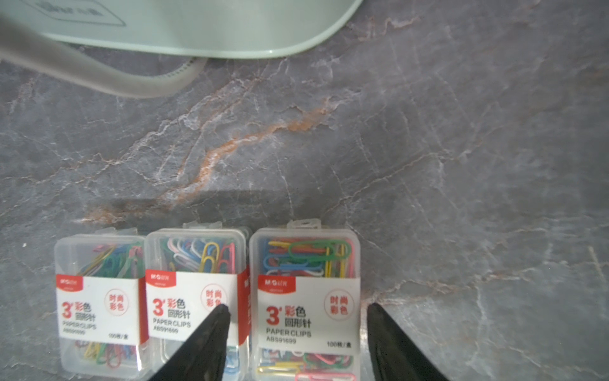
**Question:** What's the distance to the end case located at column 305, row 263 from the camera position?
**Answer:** 97 mm

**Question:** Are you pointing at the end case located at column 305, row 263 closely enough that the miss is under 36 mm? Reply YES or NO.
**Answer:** YES

